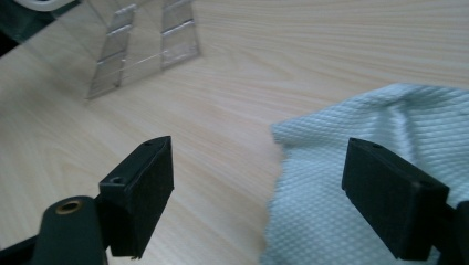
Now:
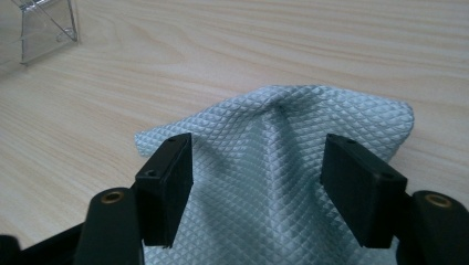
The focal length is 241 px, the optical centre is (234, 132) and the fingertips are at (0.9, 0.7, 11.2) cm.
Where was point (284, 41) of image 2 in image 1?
[382, 65]
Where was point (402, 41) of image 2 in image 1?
out of view
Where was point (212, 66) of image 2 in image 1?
[317, 83]
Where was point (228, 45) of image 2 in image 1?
[329, 68]
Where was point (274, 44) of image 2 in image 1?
[372, 68]
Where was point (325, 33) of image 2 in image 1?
[422, 59]
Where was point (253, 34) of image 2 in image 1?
[352, 60]
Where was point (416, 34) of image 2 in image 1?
out of view
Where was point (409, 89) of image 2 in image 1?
out of view
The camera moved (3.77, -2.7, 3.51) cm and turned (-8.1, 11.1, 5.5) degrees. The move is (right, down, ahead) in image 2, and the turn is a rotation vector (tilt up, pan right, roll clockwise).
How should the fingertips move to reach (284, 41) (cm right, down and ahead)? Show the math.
In image 1: (382, 65)
Lens distortion: small
With the camera's turn undone = (382, 65) rotated by (8.1, -11.1, -5.5) degrees = (322, 23)
Parallax in x = 322 - 284 = 38 px
Pixels from centre = 322 - 234 = 88 px
Depth = (focal length * move right - pixels from centre * move ahead) / parallax = (241 * 3.77 - 88 * 3.51) / 38 = (908.57 - 308.88) / 38 = 599.69 / 38 = 15.8 cm
Right of the camera = (x - centre x) * depth / focal length = (284 - 234) * 15.8 / 241 = 3.3 cm
Down from the camera = (y - centre y) * depth / focal length = (41 - 132) * 15.8 / 241 = -6.0 cm
From the fingertips = (right, down, depth) - fingertips = (3.3, -6.0, 15.8) - (0.9, 0.7, 11.2) = (2.4, -6.7, 4.6) cm
Would closing now pinch that exact spot? no
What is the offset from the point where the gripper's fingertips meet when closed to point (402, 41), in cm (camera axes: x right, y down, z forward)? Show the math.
In image 1: out of view, so can't triangulate
Depth ≈ 13.5 cm
Right of the camera = (x - centre x) * depth / focal length = (402 - 234) * 13.5 / 241 = 9.4 cm
Down from the camera = (y - centre y) * depth / focal length = (41 - 132) * 13.5 / 241 = -5.1 cm
From the fingertips = (right, down, depth) - fingertips = (9.4, -5.1, 13.5) - (0.9, 0.7, 11.2) = (8.5, -5.8, 2.3) cm
Would closing now pinch that exact spot? no
